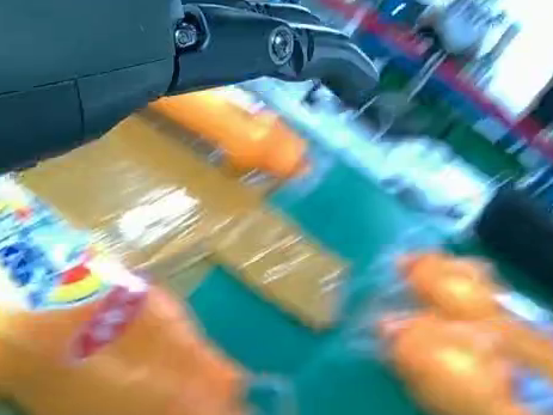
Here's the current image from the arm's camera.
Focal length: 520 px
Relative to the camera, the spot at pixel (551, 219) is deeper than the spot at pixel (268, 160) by 20.1 centimetres.
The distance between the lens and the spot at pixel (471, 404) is 35.9 centimetres.
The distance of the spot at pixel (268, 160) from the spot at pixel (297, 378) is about 27.5 centimetres.
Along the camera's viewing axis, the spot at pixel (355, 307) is 44.5 centimetres out.
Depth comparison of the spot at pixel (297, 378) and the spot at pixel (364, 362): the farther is the spot at pixel (364, 362).
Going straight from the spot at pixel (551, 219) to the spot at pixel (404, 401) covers 49.8 centimetres.
